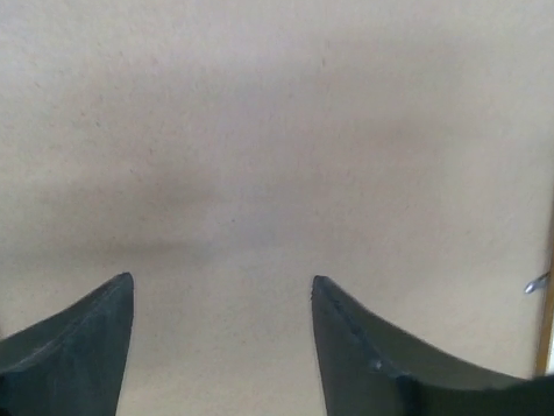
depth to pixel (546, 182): 288 mm
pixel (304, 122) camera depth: 218 mm
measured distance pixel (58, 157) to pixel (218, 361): 125 mm
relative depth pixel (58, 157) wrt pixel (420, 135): -67 mm
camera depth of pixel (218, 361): 228 mm
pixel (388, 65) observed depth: 229 mm
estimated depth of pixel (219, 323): 224 mm
